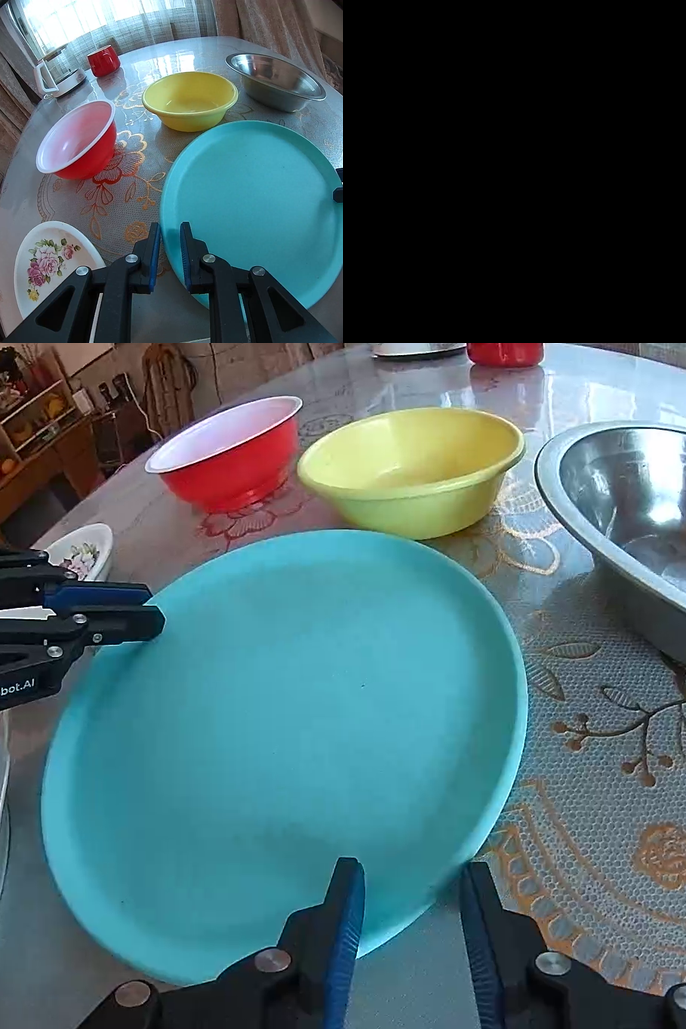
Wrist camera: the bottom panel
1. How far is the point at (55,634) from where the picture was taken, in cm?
17.0 cm
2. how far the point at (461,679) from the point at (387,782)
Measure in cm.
4.5 cm
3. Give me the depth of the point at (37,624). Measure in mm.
167 mm
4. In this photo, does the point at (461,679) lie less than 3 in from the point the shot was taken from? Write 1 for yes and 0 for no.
0
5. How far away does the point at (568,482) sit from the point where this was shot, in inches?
6.3 in
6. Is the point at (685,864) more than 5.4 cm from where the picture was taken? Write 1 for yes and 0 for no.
1
